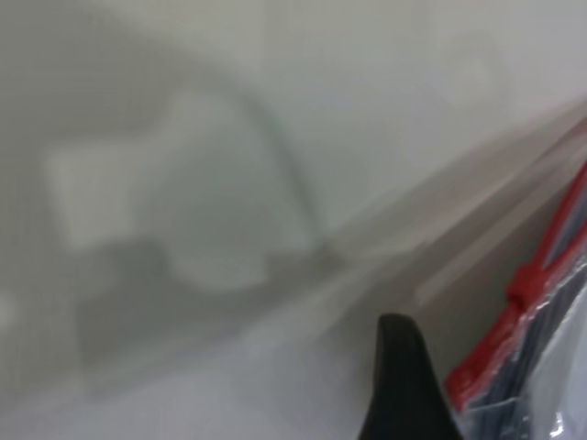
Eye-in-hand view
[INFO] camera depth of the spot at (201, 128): 5 in
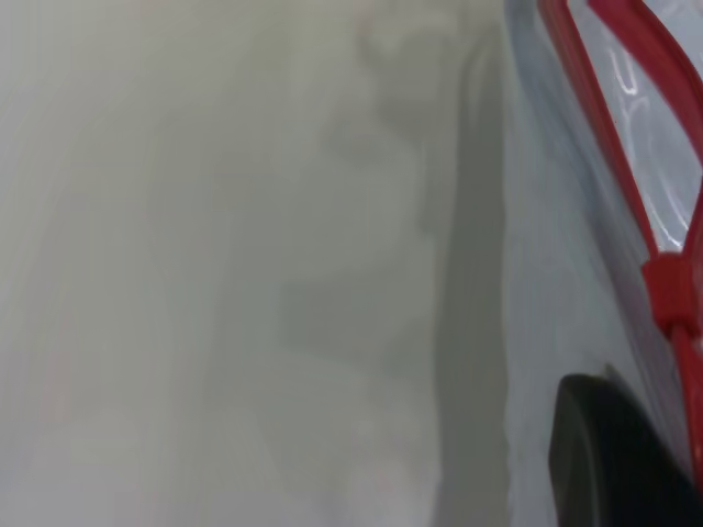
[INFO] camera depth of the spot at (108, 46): 14 in
